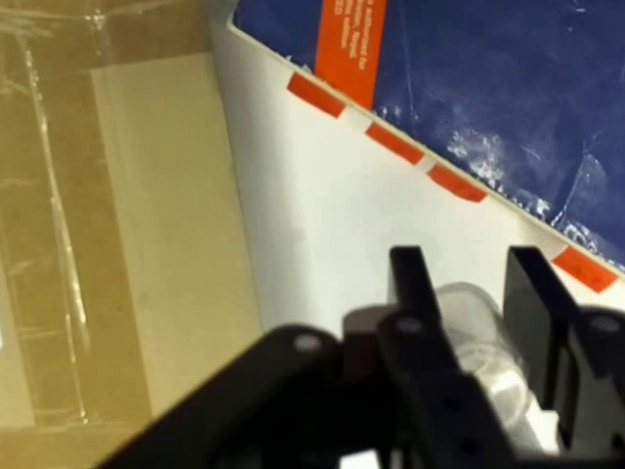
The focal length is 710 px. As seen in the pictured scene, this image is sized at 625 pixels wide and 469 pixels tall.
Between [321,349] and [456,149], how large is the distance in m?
0.179

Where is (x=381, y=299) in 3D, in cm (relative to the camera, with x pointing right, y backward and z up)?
(3.3, -33.5, -3.1)

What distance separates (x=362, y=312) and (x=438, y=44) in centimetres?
16.0

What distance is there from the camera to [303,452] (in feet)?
0.398

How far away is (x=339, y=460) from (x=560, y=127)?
7.71 inches

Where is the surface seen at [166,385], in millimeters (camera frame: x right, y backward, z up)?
(-57, -278, -59)

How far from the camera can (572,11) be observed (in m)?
0.268

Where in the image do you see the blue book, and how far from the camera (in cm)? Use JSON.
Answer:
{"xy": [531, 29], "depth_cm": 27.0}

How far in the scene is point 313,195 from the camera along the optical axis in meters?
0.325

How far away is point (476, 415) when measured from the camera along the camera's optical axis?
9.5cm

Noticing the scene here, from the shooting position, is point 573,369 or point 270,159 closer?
point 573,369

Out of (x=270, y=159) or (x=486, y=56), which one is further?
(x=270, y=159)

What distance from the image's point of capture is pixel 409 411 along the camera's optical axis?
0.315 ft

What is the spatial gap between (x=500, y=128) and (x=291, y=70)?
0.095 m

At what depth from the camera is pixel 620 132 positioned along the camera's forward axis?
275 mm

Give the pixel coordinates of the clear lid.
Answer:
(470,314)

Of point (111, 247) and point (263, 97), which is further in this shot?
point (263, 97)

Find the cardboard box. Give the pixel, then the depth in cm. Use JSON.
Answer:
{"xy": [40, 224], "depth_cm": 27.1}

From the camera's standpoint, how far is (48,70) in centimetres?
25.9

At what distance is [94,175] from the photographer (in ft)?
0.865
